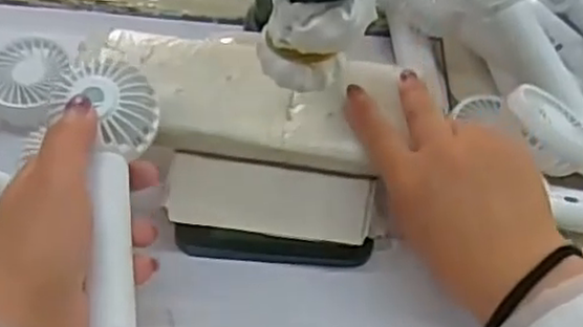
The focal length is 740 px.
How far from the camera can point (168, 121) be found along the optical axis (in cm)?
42.3

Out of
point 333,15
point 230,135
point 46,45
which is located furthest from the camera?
point 46,45

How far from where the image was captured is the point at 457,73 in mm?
545

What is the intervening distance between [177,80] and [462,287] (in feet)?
0.667

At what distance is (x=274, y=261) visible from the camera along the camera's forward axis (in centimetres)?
43.9

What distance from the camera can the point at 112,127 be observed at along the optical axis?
0.374m

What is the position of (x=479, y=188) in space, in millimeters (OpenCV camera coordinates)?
(90, 12, 357)

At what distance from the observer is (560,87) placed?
47.1 centimetres

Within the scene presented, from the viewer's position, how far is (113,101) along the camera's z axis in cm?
37.3

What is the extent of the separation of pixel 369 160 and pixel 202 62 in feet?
0.397

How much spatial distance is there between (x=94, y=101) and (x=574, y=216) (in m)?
0.283

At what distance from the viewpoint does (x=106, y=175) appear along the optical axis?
369mm

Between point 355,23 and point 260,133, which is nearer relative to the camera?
point 355,23

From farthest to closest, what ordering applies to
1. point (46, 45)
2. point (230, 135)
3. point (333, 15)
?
1. point (46, 45)
2. point (230, 135)
3. point (333, 15)

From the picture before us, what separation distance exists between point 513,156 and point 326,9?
122 mm

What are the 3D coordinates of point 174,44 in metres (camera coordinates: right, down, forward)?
(-0.073, -0.074, 0.460)

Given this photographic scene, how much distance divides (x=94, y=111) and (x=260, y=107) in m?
0.107

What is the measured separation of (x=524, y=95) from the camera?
0.432m

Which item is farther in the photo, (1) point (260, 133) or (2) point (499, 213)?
(1) point (260, 133)

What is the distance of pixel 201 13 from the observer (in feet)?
1.798

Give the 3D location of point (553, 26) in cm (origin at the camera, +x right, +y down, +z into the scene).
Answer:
(17.8, -9.3, 50.4)

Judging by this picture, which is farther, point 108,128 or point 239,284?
point 239,284
